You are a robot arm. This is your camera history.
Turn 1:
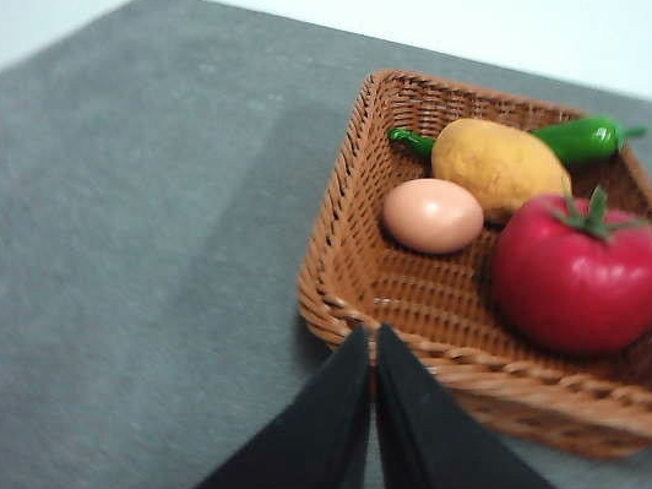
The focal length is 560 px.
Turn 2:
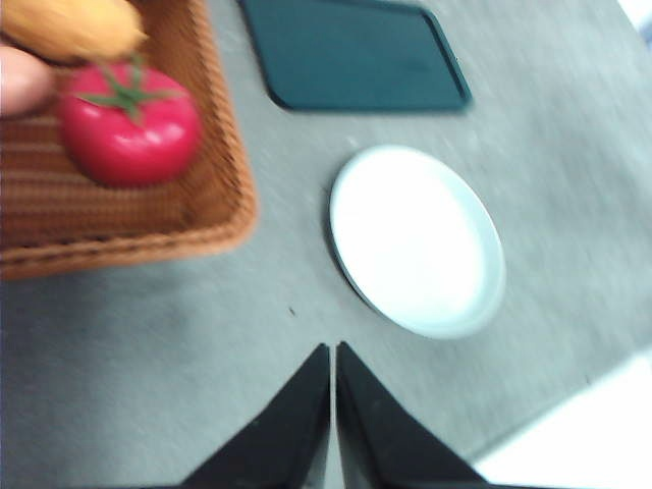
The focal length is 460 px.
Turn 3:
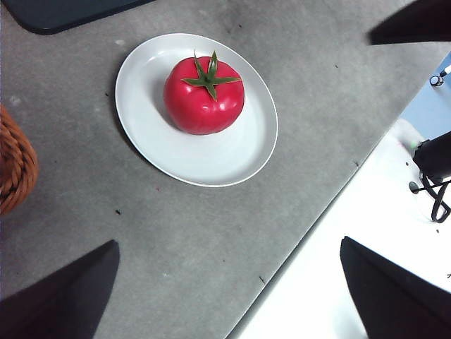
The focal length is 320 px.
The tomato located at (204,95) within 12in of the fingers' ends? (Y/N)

Y

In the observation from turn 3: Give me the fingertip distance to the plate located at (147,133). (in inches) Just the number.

9.1

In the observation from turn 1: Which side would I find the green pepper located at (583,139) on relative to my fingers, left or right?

right

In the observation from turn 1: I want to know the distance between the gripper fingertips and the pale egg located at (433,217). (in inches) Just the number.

7.4

